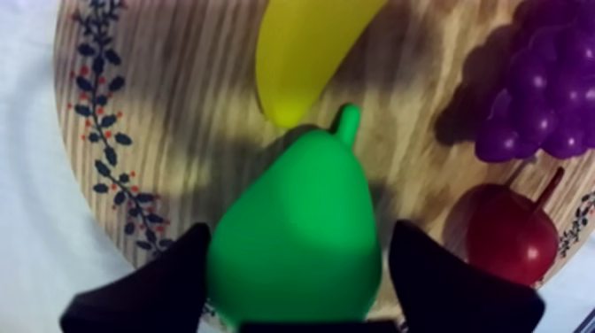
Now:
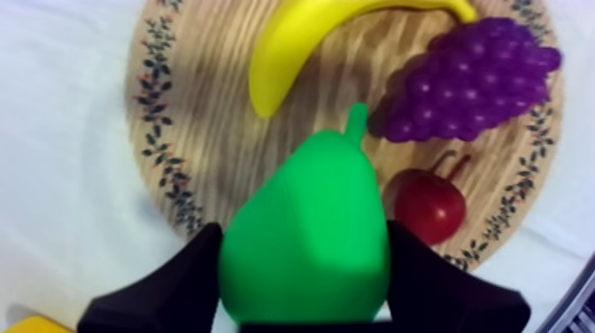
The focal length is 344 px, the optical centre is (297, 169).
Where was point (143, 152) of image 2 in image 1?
[96, 188]
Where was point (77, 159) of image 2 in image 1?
[15, 194]
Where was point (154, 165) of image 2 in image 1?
[114, 204]
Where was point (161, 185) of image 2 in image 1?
[129, 232]
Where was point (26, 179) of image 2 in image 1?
out of view
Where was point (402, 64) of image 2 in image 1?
[483, 37]
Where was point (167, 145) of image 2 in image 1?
[129, 176]
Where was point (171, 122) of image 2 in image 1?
[130, 141]
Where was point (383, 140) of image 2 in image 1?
[454, 149]
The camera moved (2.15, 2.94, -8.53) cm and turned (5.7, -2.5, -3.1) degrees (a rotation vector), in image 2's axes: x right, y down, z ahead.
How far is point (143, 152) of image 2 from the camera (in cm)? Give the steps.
Same point in image 1: (96, 188)
Lens distortion: too large to triangulate
Depth ≈ 22.5 cm
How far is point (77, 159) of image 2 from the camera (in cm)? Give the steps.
Same point in image 1: (15, 194)
Lens distortion: too large to triangulate
Depth ≈ 24.2 cm
